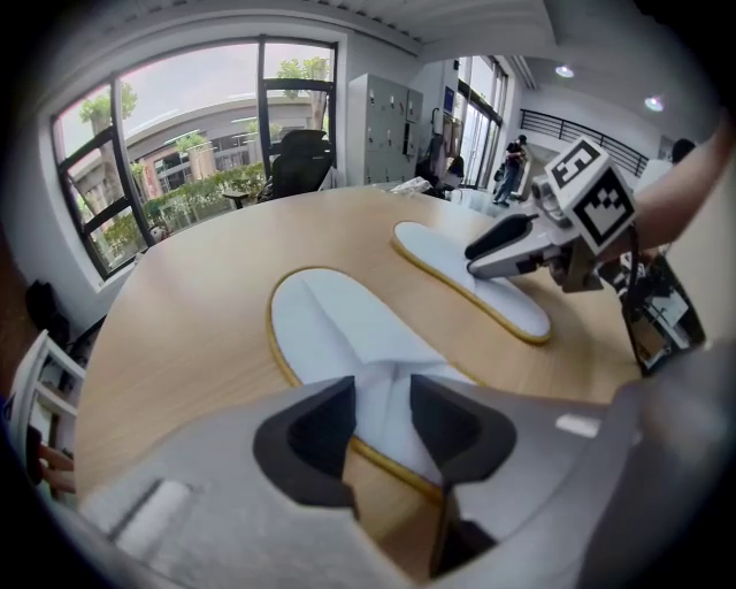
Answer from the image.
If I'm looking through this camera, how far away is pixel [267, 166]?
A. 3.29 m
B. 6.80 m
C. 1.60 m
C. 1.60 m
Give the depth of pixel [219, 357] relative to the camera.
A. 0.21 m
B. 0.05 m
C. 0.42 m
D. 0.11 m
D. 0.11 m
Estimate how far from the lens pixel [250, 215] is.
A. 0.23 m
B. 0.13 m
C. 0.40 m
C. 0.40 m
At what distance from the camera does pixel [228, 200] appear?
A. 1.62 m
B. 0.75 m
A. 1.62 m
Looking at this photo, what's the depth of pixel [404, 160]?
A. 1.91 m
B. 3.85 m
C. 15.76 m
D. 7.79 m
A. 1.91 m
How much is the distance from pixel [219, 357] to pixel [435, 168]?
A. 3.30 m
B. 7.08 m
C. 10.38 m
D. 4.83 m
A. 3.30 m
